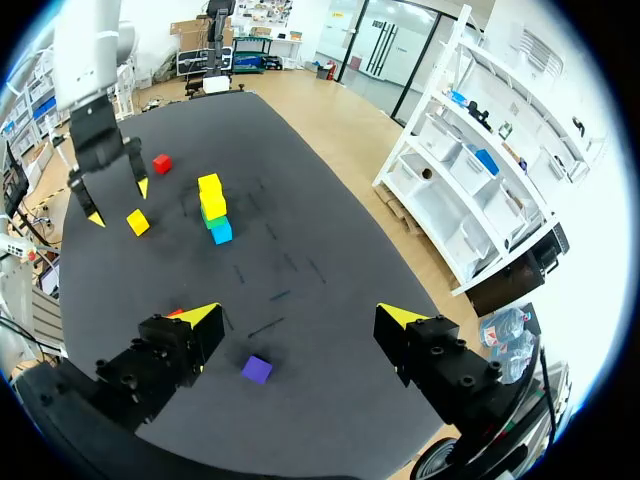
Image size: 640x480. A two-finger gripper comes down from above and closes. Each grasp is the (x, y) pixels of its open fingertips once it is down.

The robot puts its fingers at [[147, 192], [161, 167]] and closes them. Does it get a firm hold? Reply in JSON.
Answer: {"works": false, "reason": "finger_hits_object"}

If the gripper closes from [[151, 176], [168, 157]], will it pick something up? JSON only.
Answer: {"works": true}

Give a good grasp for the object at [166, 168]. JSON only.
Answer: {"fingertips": [[150, 167], [175, 169]]}

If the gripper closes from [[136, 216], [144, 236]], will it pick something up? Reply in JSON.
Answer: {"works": true}

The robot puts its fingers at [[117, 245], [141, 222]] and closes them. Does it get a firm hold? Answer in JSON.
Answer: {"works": false, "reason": "finger_hits_object"}

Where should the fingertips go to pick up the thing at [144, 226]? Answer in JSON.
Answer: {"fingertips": [[129, 234], [150, 216]]}

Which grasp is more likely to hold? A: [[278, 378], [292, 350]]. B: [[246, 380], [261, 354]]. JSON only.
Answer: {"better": "B", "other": "misses"}

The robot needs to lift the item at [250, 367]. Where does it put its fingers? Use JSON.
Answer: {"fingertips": [[239, 360], [274, 377]]}

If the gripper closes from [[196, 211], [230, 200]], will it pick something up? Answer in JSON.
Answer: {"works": true}

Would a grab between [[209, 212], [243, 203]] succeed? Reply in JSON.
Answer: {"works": false, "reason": "finger_hits_object"}

